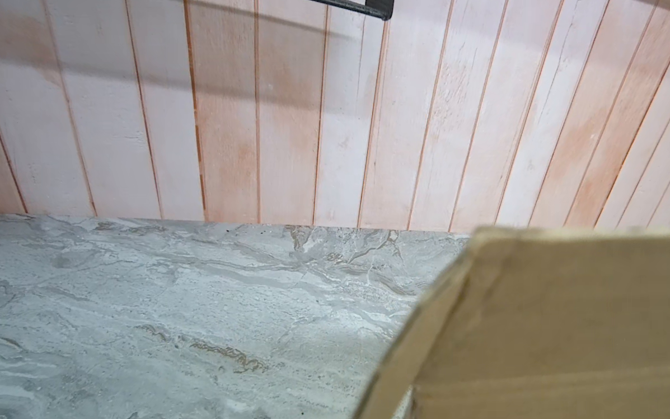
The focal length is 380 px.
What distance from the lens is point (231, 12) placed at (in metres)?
0.449

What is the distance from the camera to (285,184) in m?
0.526

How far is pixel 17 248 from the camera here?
447 mm

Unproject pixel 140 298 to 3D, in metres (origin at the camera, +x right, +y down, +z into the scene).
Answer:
(-0.182, 0.084, 0.397)

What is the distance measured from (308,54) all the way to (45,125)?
0.285 meters

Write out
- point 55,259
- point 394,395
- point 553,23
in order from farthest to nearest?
point 553,23 → point 55,259 → point 394,395

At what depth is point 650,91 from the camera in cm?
51.4

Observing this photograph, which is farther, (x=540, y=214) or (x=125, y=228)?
(x=540, y=214)

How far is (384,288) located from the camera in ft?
1.435

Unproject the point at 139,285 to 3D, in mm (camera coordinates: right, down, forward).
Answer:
(-190, 75, 413)

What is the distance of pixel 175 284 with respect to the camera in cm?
42.0

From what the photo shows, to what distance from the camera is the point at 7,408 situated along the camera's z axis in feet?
0.966

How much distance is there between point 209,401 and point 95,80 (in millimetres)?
339

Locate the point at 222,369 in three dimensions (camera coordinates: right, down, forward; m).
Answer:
(-0.093, 0.129, 0.329)

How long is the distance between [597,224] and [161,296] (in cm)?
66.5

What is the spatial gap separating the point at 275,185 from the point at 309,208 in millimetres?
52

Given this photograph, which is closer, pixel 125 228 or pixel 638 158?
pixel 125 228

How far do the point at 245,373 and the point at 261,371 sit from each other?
13 mm

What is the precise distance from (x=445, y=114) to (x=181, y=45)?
311 millimetres

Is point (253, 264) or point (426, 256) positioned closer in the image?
point (253, 264)

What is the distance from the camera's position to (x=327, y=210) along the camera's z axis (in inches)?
21.48

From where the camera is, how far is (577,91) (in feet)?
1.663

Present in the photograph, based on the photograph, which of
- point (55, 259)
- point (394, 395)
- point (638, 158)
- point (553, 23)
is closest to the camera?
point (394, 395)
